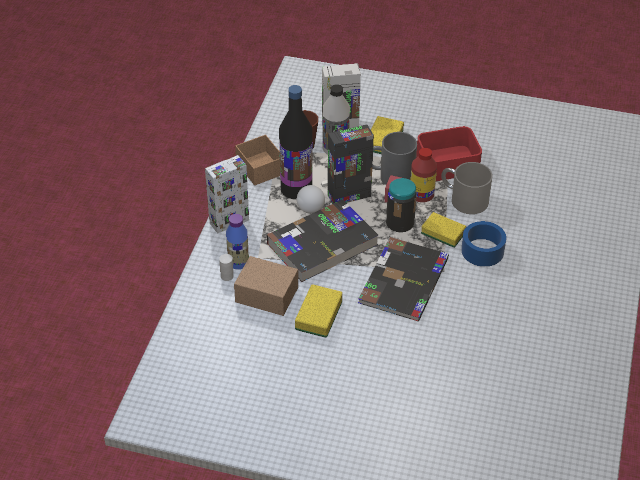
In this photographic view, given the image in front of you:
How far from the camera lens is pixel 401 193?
2.77 metres

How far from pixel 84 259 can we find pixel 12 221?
1.012 feet

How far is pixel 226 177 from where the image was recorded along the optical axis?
2.75m

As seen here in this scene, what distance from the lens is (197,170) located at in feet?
13.84

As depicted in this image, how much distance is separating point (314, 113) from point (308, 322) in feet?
2.06

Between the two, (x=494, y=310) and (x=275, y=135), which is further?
(x=275, y=135)

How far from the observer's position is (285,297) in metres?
2.65

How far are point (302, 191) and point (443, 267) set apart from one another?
373 millimetres

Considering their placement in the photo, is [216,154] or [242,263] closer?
[242,263]

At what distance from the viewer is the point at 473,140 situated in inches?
118.31

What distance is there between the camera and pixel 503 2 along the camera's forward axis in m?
4.92

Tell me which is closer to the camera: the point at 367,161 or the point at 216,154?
the point at 367,161

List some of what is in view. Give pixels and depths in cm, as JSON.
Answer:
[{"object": "box", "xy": [266, 285], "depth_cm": 265.8}, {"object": "book", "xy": [322, 240], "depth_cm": 279.3}]

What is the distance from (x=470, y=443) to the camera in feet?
8.03

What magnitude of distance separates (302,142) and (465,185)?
0.39 metres

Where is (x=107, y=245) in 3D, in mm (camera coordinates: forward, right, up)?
(3967, -680, -18)

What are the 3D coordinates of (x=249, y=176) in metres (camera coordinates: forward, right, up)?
(2.972, -0.169, 0.152)

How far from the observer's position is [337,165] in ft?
9.28
